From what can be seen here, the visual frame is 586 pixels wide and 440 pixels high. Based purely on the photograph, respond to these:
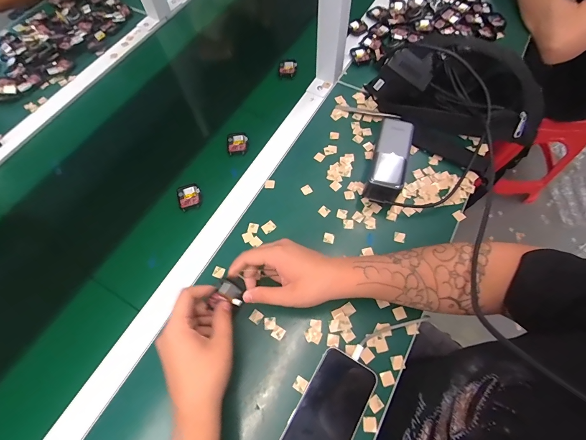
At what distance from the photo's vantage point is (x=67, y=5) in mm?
762

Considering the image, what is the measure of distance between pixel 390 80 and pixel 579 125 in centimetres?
84.5

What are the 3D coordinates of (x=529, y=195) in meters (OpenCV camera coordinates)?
(0.973, -0.102, 1.260)

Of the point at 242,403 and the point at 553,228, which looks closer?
the point at 242,403

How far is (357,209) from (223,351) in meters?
0.29

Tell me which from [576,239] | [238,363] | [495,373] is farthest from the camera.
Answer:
[576,239]

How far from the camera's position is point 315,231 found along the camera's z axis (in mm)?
473

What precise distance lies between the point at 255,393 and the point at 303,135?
1.361 feet

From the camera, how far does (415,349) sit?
52.3 centimetres

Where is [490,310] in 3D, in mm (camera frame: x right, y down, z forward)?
(263, 120, 409)

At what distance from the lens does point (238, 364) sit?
1.291 feet

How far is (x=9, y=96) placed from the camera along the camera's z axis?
61.3 centimetres

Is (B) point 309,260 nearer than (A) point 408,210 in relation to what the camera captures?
Yes

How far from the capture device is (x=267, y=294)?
1.190 feet

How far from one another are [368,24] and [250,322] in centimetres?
67.3

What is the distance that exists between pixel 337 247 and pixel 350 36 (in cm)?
50.2

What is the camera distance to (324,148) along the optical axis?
54.1cm

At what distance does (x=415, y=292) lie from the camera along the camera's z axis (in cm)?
37.3

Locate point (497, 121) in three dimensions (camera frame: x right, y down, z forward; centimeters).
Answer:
(35.0, -16.9, 52.5)

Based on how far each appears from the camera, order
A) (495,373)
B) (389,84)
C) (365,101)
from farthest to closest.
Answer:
(365,101) → (389,84) → (495,373)

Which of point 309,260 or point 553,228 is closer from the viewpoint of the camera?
point 309,260

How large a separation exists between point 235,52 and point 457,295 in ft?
4.66

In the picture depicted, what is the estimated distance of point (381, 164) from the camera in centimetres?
46.3
